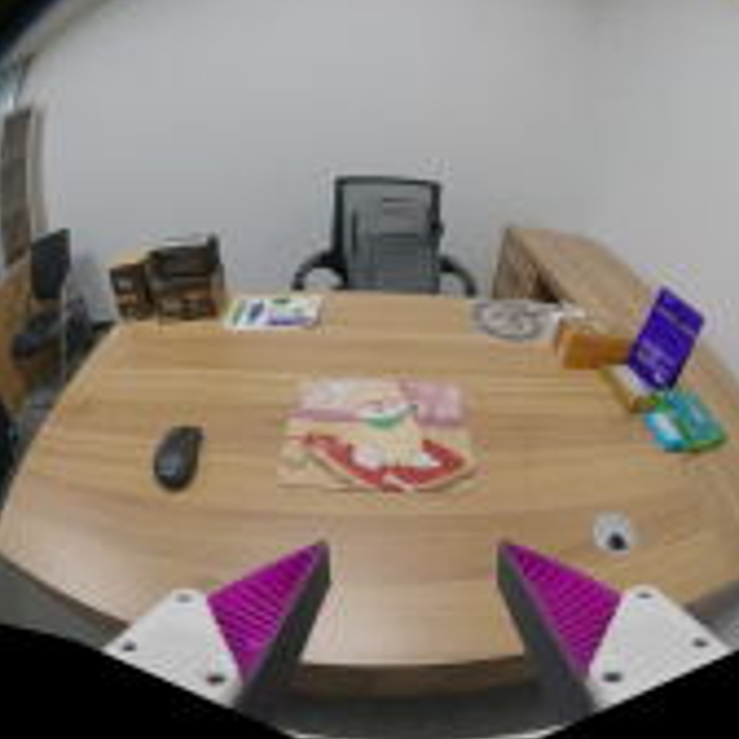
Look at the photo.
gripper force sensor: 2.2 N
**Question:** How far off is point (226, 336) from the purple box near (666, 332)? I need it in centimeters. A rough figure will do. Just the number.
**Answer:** 87

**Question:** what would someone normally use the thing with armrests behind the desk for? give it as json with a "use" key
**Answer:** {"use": "sitting on"}

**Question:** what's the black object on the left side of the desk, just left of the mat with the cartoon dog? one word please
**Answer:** mouse

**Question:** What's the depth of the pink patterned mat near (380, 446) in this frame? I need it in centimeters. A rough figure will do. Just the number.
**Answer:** 51

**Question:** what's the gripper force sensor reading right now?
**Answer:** the gripper force sensor reads 2.2 N.

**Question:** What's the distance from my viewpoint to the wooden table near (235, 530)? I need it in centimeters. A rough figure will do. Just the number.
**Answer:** 40

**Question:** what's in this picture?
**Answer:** a robot gripper with magenta pads faces a wooden office desk that has a few small items spread around on it, with chairs and a pale wall behind.

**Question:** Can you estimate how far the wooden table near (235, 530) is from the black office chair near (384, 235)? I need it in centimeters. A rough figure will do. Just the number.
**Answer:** 118

